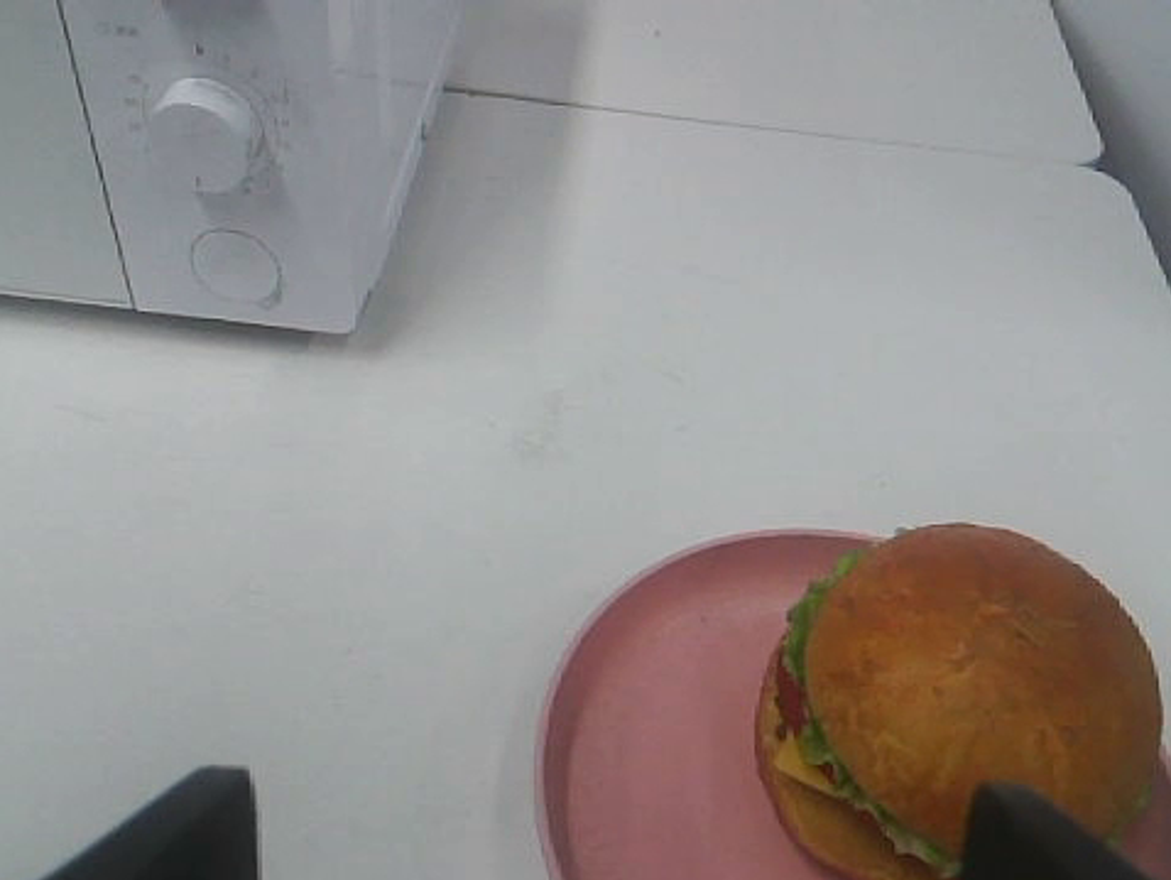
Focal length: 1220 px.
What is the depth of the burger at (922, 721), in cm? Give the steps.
Real span ≈ 11.3 cm
Edge pixels: (768, 787), (1138, 631)
Apparent span = √((1138 − 768)² + (787 − 631)²) = 402 px
Depth = focal length × real span ÷ apparent span = 1220 × 11.3 ÷ 402 = 34.3 cm
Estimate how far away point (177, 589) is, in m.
0.438
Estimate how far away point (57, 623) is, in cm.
42.5
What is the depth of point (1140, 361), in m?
0.572
